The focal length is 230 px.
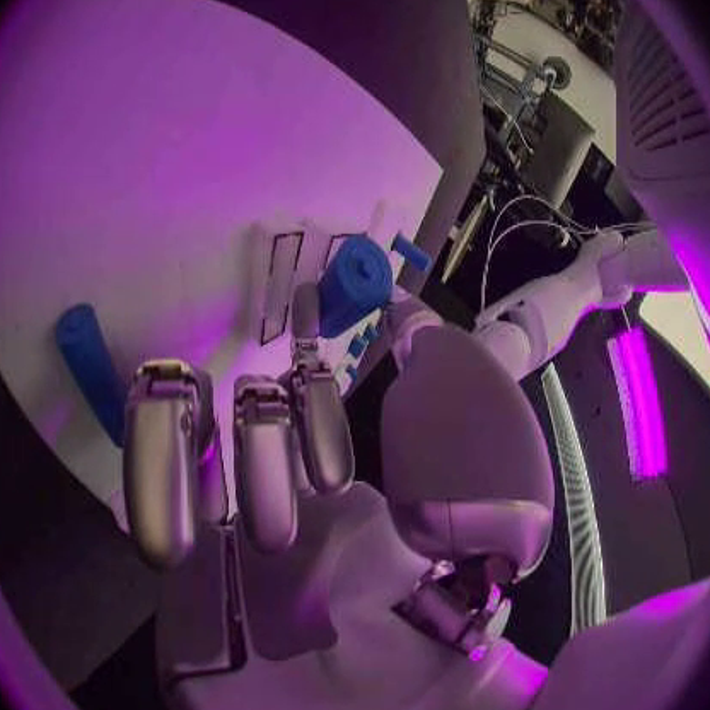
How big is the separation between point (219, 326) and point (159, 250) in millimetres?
48

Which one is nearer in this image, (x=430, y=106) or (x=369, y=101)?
(x=369, y=101)

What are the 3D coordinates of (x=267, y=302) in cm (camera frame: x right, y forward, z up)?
(-4.6, 11.4, 2.2)

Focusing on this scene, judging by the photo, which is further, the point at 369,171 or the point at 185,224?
the point at 369,171

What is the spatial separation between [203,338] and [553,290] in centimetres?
47.9

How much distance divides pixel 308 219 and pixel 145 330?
9.5cm

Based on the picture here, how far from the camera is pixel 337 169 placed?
0.385 ft

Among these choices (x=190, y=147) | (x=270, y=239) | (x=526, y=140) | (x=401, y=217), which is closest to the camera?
(x=190, y=147)

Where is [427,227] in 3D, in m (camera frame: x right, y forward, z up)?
(0.122, 0.352, 0.171)

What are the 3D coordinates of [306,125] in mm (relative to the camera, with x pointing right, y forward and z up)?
(-22, 85, 86)

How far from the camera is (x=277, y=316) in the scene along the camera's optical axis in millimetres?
127

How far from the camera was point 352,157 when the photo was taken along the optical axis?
0.122 meters

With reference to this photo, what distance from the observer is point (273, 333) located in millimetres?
134

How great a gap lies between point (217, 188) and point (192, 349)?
0.062 meters

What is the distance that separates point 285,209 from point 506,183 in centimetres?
78.0

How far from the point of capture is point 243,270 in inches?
4.02

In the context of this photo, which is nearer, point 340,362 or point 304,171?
point 304,171

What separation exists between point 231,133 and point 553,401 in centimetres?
245.9

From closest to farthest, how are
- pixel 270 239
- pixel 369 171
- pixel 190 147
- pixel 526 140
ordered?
pixel 190 147 < pixel 270 239 < pixel 369 171 < pixel 526 140

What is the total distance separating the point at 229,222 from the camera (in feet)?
0.270

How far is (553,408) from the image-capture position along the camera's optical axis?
1.578 metres

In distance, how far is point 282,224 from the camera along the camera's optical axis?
0.355 feet

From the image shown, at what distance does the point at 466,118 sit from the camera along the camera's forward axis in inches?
9.34
